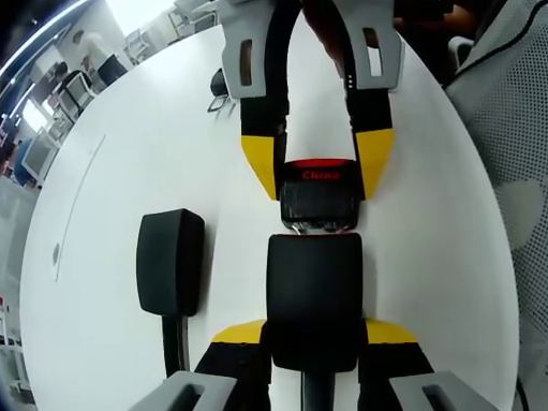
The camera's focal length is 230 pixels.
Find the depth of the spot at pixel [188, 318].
145 mm
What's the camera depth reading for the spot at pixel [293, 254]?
111 mm
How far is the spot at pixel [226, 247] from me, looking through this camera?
160 mm
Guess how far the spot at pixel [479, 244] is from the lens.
106 mm
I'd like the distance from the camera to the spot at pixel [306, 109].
200 mm
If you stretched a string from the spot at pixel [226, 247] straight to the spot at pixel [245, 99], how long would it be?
100 mm
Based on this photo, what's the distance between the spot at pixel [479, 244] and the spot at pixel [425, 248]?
46 mm
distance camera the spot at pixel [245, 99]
119 mm
